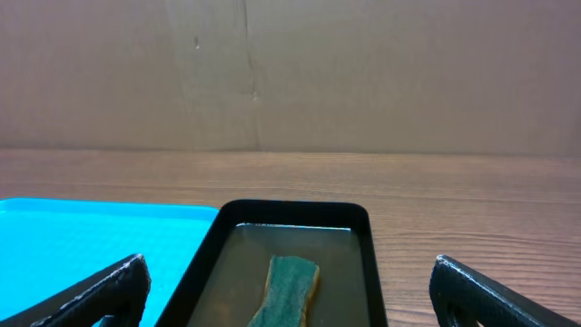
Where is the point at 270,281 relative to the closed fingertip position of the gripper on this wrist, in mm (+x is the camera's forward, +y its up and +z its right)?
(187, -79, -16)

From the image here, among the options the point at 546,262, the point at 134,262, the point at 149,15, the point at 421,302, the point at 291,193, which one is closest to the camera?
the point at 134,262

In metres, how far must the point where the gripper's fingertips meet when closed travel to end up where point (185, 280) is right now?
0.225

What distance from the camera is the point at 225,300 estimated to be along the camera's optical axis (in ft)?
0.980

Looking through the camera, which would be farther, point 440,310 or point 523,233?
point 523,233

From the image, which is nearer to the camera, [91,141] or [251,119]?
[251,119]

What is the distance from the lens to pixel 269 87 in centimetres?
59.3

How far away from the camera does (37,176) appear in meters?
0.583

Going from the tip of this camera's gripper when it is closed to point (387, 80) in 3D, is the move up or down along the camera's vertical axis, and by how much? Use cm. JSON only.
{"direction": "up", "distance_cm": 19.0}

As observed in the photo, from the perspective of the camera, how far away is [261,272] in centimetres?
32.9

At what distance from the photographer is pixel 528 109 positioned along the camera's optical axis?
54.4 centimetres

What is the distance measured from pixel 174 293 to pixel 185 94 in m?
0.457

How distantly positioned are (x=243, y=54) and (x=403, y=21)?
295mm

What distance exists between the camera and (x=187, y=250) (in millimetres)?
367

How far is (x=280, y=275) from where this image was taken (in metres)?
0.286

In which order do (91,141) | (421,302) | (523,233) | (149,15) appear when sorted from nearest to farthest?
(421,302) → (523,233) → (149,15) → (91,141)

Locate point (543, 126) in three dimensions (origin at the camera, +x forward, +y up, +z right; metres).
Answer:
(0.554, 0.068, 0.486)

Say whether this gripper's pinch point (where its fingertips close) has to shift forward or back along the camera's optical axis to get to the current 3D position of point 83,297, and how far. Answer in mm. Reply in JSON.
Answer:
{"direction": "back", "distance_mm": 29}

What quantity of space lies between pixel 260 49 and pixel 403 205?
14.92 inches

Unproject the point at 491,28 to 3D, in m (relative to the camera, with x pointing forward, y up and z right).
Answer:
(0.496, 0.227, 0.346)

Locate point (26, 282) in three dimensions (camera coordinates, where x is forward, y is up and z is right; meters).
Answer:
(0.330, -0.136, -0.295)

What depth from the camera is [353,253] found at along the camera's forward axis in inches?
13.80

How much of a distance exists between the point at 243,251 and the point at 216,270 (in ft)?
0.134

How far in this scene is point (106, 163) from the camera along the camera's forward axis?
0.629 metres

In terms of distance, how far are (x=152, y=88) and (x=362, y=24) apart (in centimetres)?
44.2

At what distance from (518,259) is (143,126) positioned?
2.317 ft
